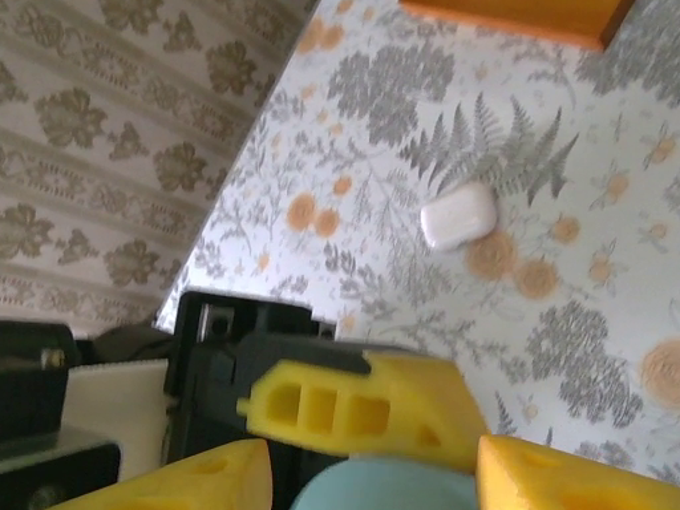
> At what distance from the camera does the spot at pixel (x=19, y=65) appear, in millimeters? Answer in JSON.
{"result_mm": 534}
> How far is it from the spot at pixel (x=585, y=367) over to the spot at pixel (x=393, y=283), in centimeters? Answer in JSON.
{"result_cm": 16.7}
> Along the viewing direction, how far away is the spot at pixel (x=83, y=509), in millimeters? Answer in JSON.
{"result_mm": 68}
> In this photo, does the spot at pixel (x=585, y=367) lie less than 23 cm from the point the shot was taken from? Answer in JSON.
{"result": false}
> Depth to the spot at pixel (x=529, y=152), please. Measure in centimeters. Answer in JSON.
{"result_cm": 38.7}
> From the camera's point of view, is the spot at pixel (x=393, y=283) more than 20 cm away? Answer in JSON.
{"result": true}
